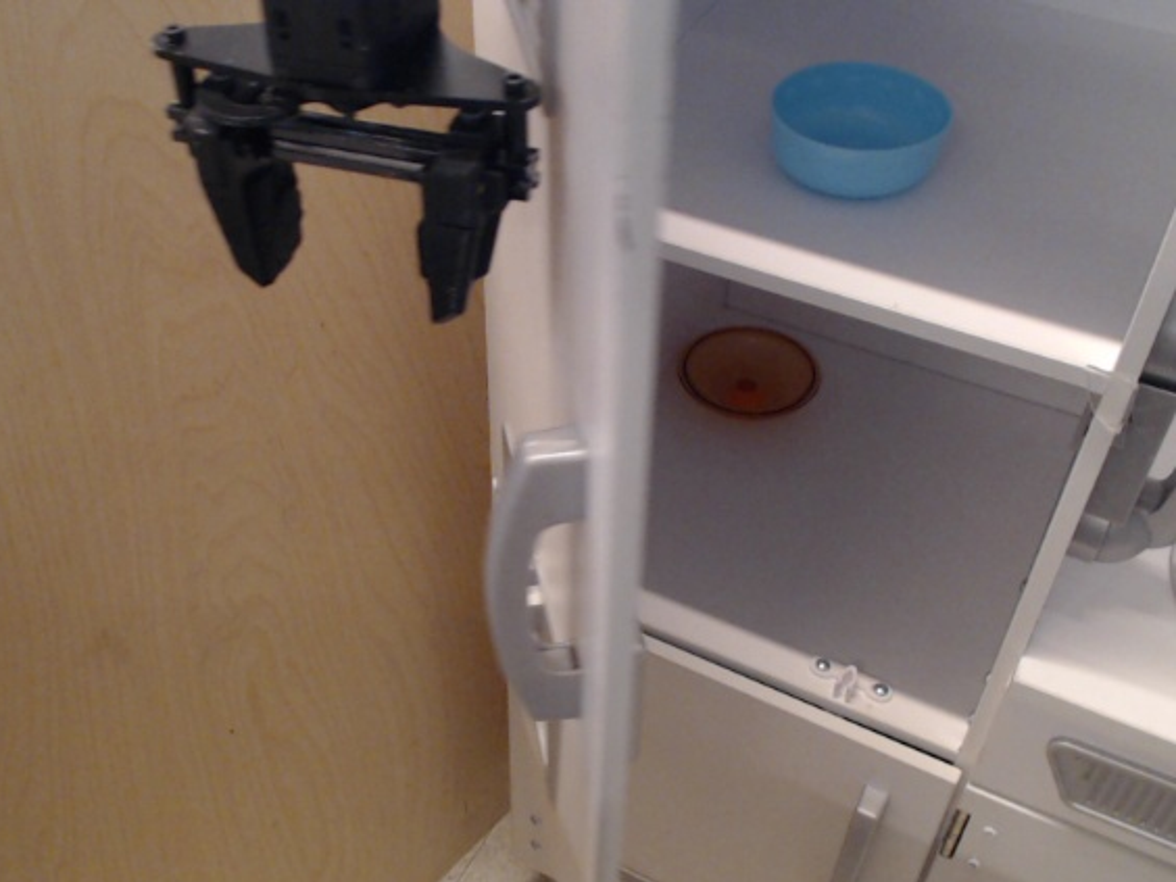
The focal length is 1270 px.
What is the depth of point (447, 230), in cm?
32.4
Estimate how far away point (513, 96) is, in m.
0.30
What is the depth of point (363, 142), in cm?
32.6
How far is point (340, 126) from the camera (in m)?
0.33
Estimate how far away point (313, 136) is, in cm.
33.0
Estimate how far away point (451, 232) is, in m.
0.32
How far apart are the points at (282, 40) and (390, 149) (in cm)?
3.7
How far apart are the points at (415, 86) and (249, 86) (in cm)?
5.6
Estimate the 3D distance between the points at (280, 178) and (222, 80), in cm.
3.2
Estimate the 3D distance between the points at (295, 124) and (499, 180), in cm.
5.8
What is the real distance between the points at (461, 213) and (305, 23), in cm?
5.8
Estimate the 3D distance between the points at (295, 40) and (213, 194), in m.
0.06
